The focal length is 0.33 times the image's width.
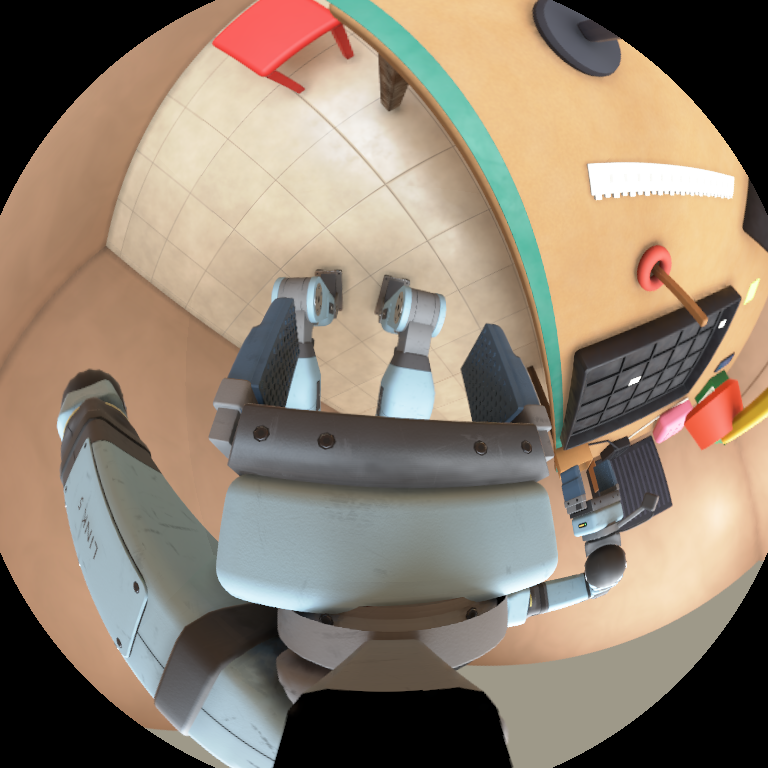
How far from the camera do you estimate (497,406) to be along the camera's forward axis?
104 mm

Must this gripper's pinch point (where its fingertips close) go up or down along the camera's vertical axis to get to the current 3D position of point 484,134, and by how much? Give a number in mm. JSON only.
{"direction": "up", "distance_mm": 232}

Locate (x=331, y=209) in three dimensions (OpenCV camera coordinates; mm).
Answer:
(-206, -686, 815)

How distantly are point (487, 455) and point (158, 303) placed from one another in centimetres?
166.1

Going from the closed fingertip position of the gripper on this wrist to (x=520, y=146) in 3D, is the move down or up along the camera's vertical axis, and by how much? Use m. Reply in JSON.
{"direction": "up", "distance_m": 0.233}

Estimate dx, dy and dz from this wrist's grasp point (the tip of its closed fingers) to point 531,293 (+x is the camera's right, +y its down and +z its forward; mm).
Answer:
(221, -112, 193)

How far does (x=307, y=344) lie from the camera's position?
0.64 m

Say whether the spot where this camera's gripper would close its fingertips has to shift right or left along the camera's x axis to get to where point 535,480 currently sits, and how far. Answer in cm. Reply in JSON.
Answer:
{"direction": "right", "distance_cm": 4.7}

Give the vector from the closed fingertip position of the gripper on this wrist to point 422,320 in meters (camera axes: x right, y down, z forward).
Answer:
(0.098, -0.141, 0.513)

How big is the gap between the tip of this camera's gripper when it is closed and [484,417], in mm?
63

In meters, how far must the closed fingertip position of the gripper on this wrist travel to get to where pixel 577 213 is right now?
0.33

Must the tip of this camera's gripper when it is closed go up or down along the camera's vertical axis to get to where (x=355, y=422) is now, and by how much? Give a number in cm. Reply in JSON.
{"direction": "down", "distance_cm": 3.5}

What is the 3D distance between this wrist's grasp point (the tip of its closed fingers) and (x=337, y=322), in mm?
1228

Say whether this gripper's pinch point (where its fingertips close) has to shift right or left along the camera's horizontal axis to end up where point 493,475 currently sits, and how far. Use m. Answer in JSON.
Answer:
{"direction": "right", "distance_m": 0.028}

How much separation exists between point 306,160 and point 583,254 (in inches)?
36.88

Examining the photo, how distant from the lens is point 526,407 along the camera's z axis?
8.8 centimetres

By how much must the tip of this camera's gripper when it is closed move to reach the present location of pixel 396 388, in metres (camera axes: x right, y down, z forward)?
(0.029, 0.036, 0.502)

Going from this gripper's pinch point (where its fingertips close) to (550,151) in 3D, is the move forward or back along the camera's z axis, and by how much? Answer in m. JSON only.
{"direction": "forward", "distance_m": 0.023}

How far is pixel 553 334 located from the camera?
0.38 meters

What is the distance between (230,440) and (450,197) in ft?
3.50
